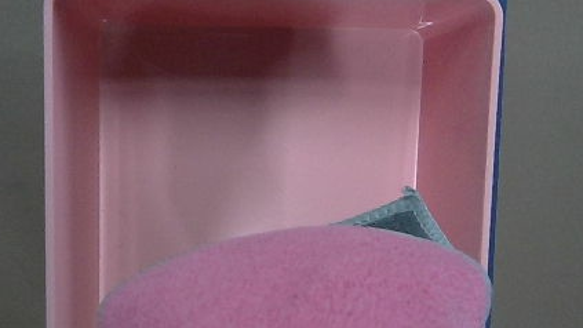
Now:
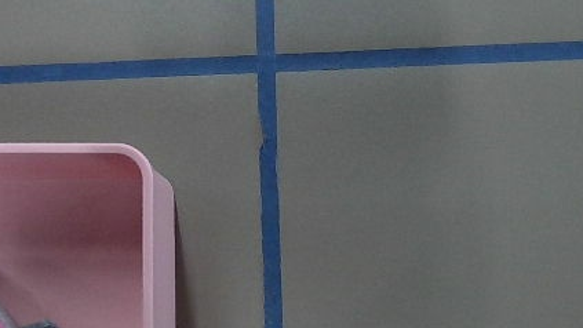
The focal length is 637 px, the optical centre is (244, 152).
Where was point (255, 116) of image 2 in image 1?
out of view
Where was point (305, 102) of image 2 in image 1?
out of view
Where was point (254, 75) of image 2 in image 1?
out of view
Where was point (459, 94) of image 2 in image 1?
out of view
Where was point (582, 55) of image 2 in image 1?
out of view
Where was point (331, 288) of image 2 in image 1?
[539, 122]
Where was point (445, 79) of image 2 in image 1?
out of view
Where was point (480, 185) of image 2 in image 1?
out of view
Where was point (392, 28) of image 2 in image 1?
out of view
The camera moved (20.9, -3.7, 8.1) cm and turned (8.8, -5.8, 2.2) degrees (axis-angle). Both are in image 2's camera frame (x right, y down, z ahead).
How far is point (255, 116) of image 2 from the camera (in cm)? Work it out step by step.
Match in image 1: out of view, so can't triangulate
Estimated depth ≈ 35.7 cm
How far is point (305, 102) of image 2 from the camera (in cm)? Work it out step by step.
Match in image 1: out of view, so can't triangulate
Estimated depth ≈ 35.6 cm
